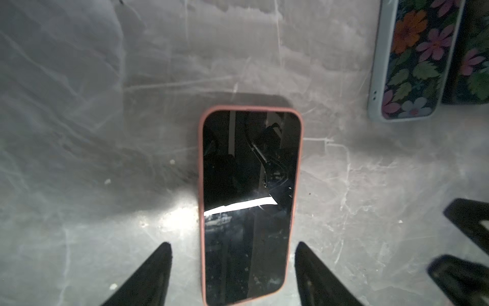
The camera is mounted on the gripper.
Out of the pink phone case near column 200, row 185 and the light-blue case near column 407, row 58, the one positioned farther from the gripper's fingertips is the light-blue case.
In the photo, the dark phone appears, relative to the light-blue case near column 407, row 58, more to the left.
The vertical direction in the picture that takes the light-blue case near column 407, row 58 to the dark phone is down.
